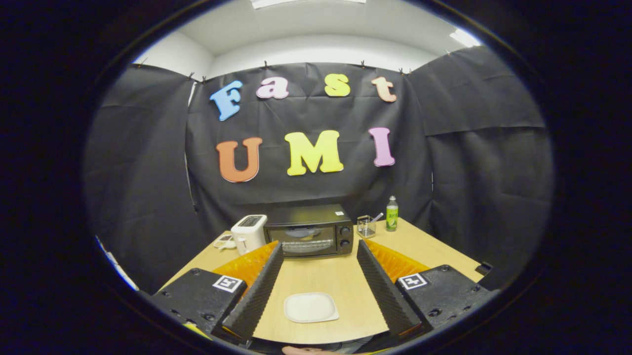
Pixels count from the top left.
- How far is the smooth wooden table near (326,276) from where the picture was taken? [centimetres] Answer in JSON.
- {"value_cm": 46.6}
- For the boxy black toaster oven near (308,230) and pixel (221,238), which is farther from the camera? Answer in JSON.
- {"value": "pixel (221,238)"}
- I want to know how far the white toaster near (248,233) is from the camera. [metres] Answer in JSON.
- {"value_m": 0.547}
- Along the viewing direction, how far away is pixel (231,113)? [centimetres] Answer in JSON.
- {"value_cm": 90.5}
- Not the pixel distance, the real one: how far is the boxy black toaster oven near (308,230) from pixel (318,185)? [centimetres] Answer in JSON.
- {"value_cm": 47.0}
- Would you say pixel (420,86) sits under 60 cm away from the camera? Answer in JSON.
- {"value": false}
